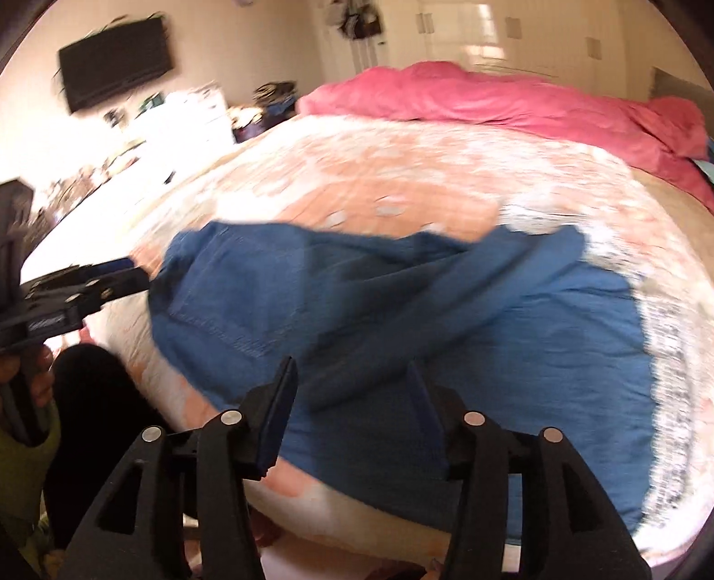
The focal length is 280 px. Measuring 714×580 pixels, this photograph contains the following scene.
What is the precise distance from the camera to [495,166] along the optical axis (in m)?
0.392

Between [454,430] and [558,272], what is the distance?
18.9cm

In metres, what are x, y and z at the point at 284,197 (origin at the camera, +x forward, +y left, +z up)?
(0.396, 0.109, 0.140)

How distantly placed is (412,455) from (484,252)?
0.151m

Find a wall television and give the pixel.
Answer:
(113,59)

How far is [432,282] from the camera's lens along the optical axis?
0.625ft

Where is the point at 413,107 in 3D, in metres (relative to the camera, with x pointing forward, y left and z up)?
(0.692, -0.171, 0.544)

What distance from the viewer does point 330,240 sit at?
0.264 m

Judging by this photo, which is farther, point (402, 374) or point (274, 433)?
point (402, 374)

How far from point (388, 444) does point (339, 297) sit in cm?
11.5

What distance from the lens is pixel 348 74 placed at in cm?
268.3

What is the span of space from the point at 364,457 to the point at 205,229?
10.32 inches

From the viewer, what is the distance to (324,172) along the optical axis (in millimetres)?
446

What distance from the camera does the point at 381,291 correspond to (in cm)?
20.0

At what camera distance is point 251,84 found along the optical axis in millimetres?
1807

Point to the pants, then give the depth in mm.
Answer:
(400,305), 191 mm

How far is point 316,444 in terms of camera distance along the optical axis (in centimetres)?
14.5
